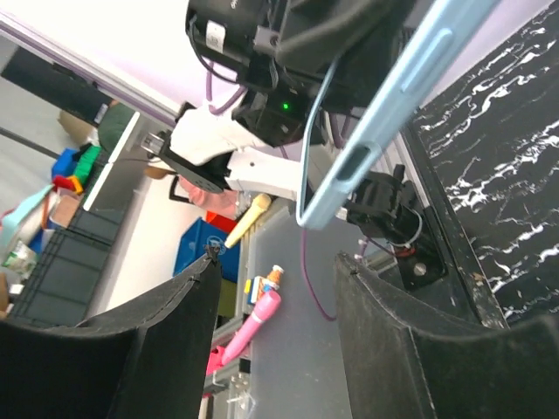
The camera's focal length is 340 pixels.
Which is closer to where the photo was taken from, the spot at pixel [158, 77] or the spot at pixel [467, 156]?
spot at pixel [467, 156]
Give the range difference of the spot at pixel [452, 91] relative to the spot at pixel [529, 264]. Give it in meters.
0.223
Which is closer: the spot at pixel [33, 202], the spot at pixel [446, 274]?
spot at pixel [446, 274]
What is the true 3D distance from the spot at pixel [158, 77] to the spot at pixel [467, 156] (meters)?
0.596
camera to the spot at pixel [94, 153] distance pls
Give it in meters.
2.615
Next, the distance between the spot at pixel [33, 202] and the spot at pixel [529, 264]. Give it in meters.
2.540
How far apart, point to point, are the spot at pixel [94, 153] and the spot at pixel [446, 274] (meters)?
2.756
